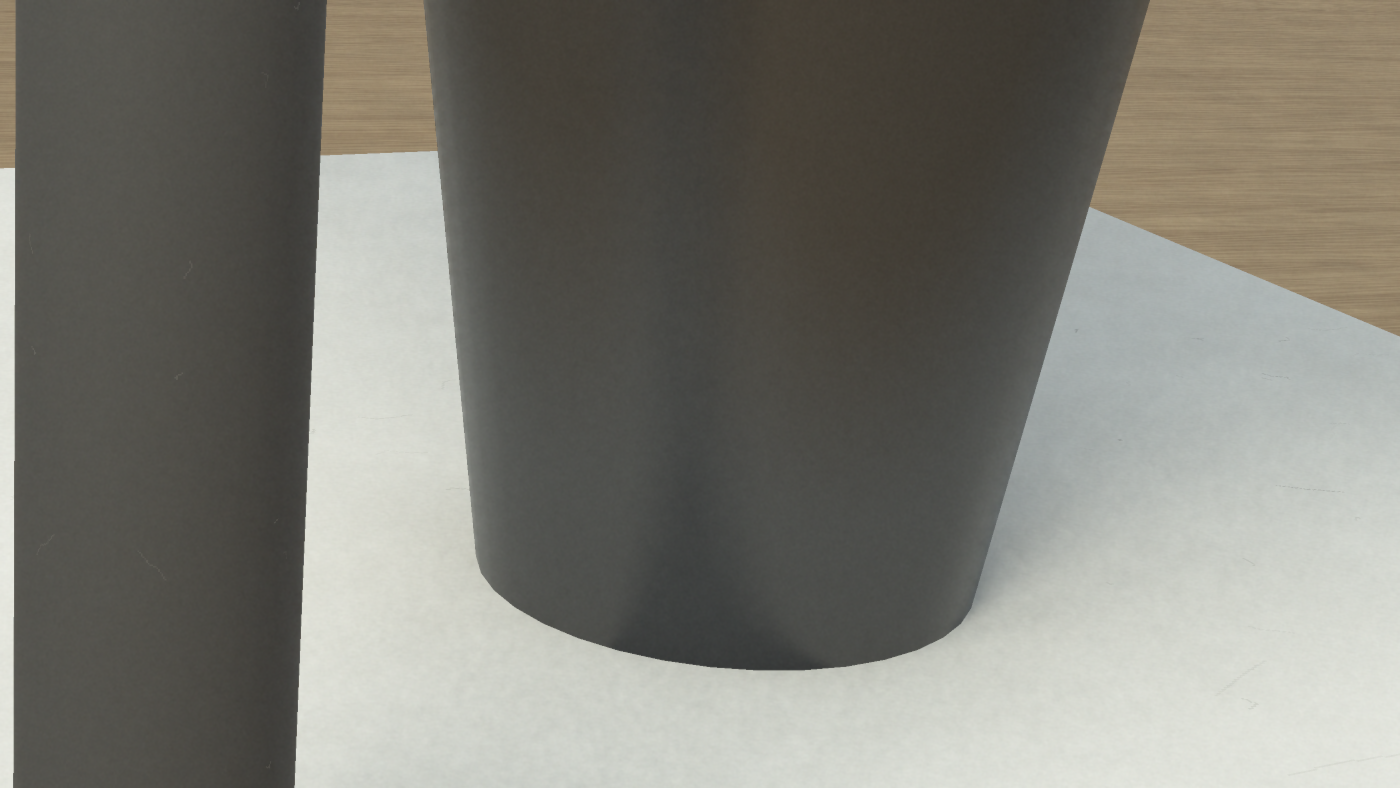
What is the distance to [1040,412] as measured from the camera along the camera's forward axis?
35.5cm

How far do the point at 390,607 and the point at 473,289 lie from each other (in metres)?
0.035

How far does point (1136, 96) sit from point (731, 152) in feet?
6.236

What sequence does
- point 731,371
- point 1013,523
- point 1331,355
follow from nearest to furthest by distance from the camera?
point 731,371, point 1013,523, point 1331,355

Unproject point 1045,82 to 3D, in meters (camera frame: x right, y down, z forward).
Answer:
(0.033, -0.030, 0.247)

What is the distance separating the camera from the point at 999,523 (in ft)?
1.026

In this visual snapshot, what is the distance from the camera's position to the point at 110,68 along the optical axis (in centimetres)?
15.2

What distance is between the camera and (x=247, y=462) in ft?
0.534

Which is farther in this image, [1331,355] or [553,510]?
[1331,355]

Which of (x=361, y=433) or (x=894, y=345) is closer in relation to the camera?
(x=894, y=345)

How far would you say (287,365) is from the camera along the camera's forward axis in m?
0.164

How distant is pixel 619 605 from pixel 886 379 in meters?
0.037

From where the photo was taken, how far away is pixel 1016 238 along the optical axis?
255 mm

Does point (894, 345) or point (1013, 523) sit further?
point (1013, 523)

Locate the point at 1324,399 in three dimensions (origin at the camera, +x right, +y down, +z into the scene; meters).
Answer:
(0.090, 0.001, 0.372)

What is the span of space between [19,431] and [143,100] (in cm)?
2.5

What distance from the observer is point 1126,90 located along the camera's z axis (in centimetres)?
211.7

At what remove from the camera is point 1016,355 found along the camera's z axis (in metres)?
0.264

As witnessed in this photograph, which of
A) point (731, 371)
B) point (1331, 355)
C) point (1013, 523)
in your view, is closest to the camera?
point (731, 371)

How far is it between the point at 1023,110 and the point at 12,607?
0.114 m

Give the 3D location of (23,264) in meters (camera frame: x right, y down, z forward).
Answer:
(-0.042, -0.008, 0.160)

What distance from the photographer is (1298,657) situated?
28.1 cm

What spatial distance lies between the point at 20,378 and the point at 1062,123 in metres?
0.121
